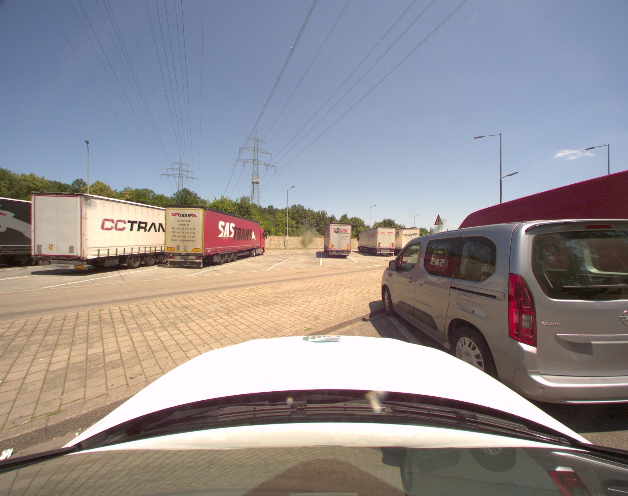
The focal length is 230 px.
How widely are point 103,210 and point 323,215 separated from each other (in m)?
51.6

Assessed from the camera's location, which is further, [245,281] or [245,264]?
[245,264]

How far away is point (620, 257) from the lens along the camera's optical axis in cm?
217

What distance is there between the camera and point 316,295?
6.84 m

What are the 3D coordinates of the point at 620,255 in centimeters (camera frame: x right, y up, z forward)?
(272, -8, 212)

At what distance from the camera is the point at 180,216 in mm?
15016

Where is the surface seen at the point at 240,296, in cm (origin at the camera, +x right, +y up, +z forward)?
(-216, -136, 651)

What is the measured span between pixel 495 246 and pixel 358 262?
66.4 feet

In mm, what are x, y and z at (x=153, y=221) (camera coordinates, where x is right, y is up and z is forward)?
(-11297, 1701, 16048)

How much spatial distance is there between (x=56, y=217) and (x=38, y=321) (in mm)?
10726

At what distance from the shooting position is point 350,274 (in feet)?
36.7

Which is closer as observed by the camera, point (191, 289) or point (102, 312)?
point (102, 312)

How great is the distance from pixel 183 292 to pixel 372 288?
6.20 m

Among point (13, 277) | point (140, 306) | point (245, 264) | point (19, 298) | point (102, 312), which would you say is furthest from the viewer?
point (245, 264)

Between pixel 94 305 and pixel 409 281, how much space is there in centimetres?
768

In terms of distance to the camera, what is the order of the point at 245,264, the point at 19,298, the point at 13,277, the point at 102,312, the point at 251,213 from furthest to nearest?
the point at 251,213, the point at 245,264, the point at 13,277, the point at 19,298, the point at 102,312

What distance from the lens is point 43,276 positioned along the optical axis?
37.5 ft

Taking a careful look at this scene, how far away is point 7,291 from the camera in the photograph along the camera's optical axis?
838 cm

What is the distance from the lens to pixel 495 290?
2181 mm

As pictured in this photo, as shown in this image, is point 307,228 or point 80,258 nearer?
point 80,258

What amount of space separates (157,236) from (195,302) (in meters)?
13.6

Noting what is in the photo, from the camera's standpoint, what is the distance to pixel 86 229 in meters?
11.6

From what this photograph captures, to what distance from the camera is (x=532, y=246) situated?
6.90ft
